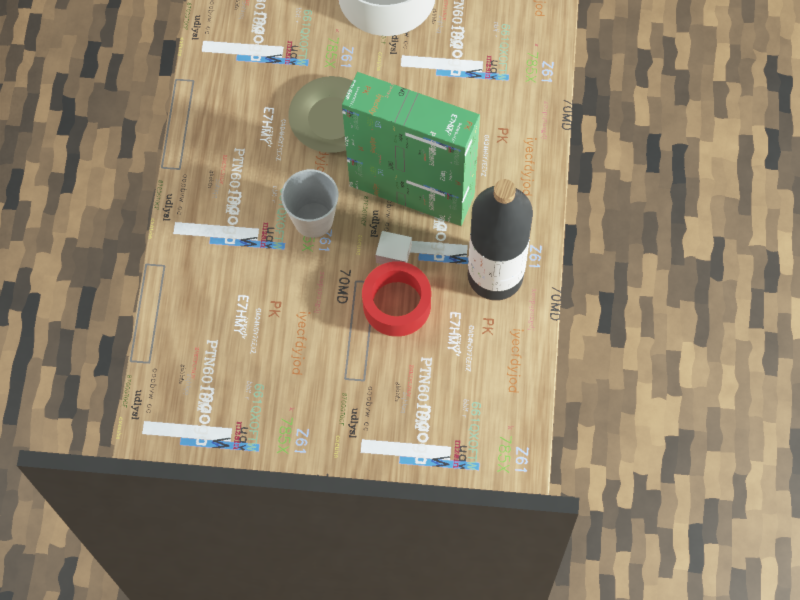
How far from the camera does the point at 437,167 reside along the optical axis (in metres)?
2.430

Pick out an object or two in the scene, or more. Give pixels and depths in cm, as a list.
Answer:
- block [393, 248]: 254.4 cm
- box [410, 148]: 240.7 cm

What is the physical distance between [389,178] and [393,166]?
48mm

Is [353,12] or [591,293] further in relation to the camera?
[591,293]

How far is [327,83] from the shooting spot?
8.770ft

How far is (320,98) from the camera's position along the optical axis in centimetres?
267.3

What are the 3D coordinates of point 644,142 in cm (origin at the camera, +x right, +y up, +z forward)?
(52.8, 34.0, 353.2)

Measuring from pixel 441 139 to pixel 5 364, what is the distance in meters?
1.391

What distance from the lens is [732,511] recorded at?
3229 millimetres

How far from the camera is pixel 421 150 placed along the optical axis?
239.9 cm

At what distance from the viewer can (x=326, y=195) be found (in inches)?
101.22

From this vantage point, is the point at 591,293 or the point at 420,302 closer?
the point at 420,302

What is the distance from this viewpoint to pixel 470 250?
244.6 cm

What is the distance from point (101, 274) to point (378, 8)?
42.37 inches

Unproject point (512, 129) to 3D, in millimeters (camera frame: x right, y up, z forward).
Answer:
(183, 277, 2653)

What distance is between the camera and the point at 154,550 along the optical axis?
2.350 metres

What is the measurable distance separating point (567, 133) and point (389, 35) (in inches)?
13.49

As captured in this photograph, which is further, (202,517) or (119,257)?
(119,257)
